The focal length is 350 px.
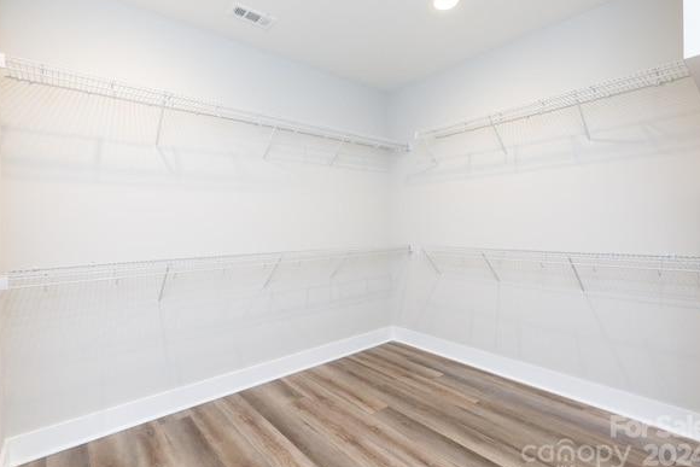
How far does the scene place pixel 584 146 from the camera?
225 cm

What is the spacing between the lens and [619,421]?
2.04 metres

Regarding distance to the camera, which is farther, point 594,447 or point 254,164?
point 254,164

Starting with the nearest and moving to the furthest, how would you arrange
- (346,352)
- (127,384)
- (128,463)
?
(128,463) → (127,384) → (346,352)

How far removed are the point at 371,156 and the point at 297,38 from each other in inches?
49.4

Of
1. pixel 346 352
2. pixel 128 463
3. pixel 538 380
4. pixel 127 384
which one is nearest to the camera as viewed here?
pixel 128 463

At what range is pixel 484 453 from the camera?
1782 mm

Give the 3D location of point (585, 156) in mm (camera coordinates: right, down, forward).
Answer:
(1506, -494, 2251)

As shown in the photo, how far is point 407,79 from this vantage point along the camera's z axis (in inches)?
127

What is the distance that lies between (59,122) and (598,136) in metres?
3.12

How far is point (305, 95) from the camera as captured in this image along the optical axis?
115 inches

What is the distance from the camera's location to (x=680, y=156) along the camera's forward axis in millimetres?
1928

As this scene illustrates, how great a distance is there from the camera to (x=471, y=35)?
250cm

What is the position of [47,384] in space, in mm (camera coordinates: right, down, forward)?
(-1576, 786, 1843)

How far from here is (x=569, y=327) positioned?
236cm

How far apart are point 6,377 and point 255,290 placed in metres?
1.35

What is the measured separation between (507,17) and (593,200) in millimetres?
1304

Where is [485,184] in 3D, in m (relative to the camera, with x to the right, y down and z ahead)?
(1.07, -0.39, 2.78)

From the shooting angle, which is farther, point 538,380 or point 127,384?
point 538,380

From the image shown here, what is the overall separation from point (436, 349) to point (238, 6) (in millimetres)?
2988

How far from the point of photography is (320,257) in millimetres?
2977

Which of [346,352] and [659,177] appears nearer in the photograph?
[659,177]

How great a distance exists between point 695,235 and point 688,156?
43 centimetres
